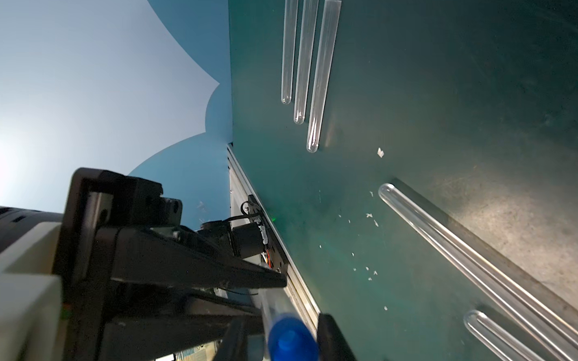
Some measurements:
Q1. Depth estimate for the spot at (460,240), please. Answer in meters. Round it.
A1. 0.19

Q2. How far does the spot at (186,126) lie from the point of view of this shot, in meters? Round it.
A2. 0.69

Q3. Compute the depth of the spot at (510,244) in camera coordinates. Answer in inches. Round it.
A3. 6

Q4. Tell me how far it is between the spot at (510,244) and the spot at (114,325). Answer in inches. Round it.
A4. 8

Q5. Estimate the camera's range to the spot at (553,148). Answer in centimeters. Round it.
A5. 14

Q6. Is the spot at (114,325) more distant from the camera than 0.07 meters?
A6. Yep

